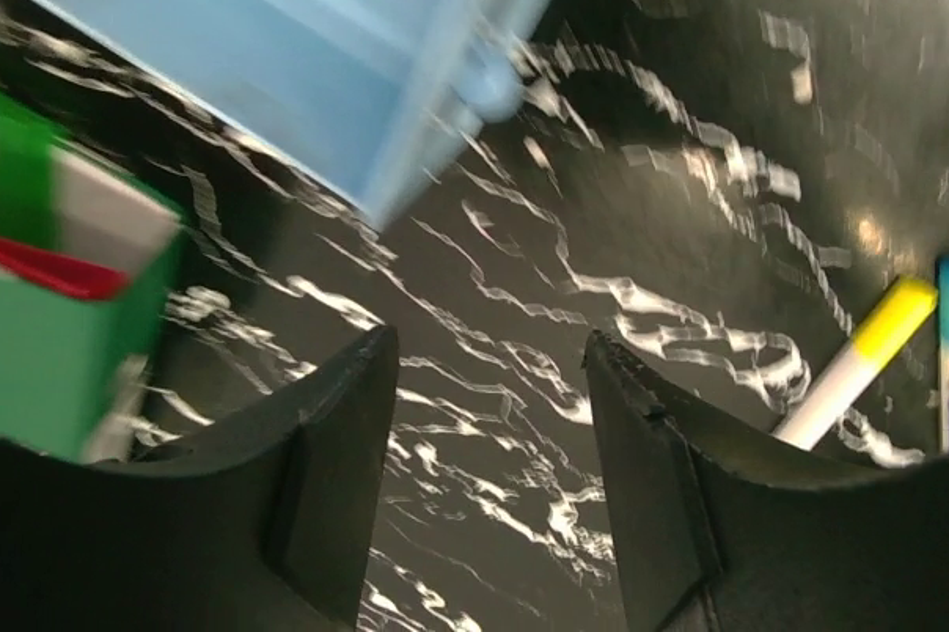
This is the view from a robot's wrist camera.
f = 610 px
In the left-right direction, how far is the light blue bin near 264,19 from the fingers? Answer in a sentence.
My estimate is 8.5cm left.
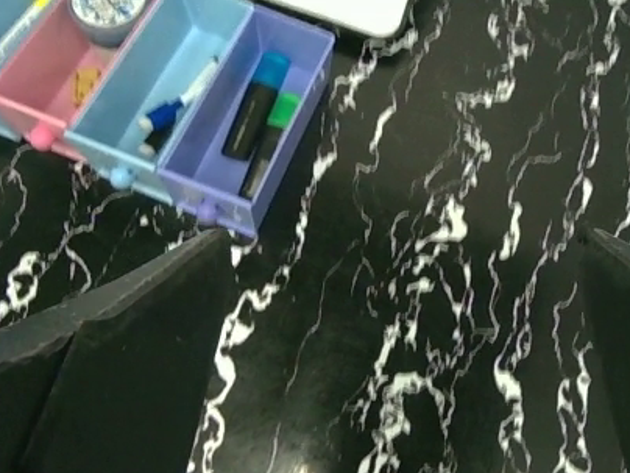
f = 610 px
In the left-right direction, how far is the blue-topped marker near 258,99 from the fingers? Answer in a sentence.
My estimate is 12.8cm left.
